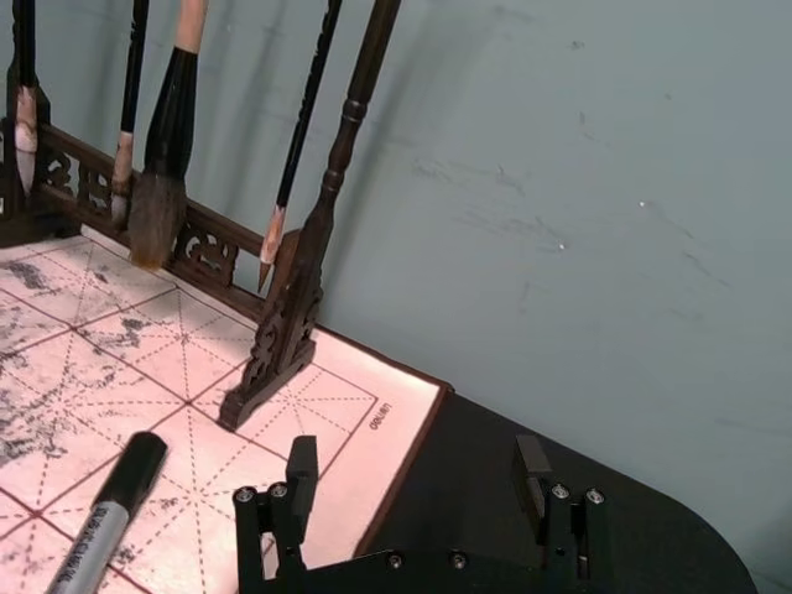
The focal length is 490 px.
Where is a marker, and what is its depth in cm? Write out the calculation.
Position in the image: (125, 489)
Edges: (92, 509), (125, 527)
Apparent size = sqrt((125 - 92)^2 + (527 - 509)^2) = 38 px
Real size ≈ 1.7 cm
Depth = focal length * real size / apparent size = 490 * 1.7 / 38 = 21.9 cm
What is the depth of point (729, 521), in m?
0.40
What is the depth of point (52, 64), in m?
0.46
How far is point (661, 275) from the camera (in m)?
0.36
